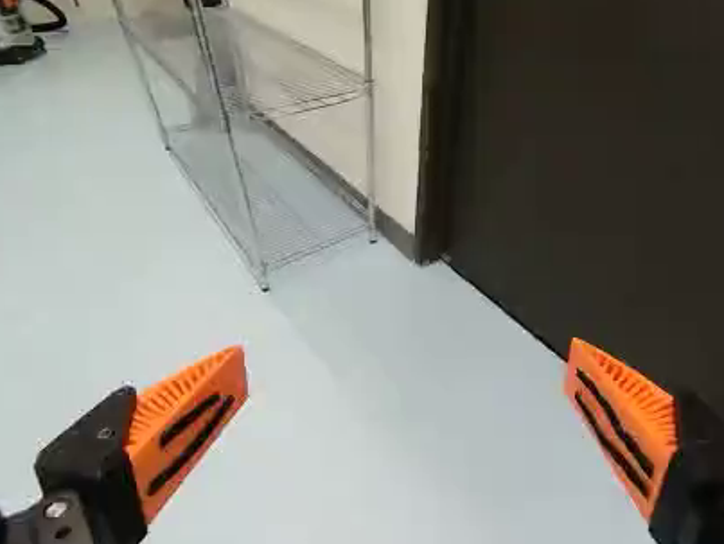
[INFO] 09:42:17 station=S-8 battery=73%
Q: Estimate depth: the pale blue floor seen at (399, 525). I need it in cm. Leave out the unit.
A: 85.0
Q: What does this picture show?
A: It shows a pair of orange and black gripper fingers held over a pale floor, with a wire shelving unit and a dark door ahead.
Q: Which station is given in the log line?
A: Station S-8
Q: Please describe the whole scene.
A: Two orange gripper fingers with black markings reach in from the lower left and lower right over a pale blue-grey floor. A metal wire shelving unit stands against a light wall, with a dark door to its right. Part of a machine with a black hose is visible in the top left corner.
